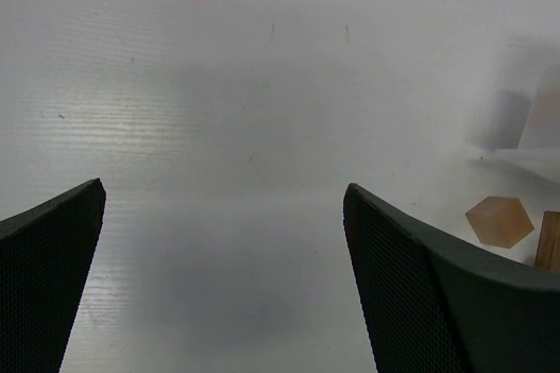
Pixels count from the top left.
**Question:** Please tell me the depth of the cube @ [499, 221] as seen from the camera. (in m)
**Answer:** around 0.334 m

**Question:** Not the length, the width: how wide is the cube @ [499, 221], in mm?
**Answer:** around 41 mm

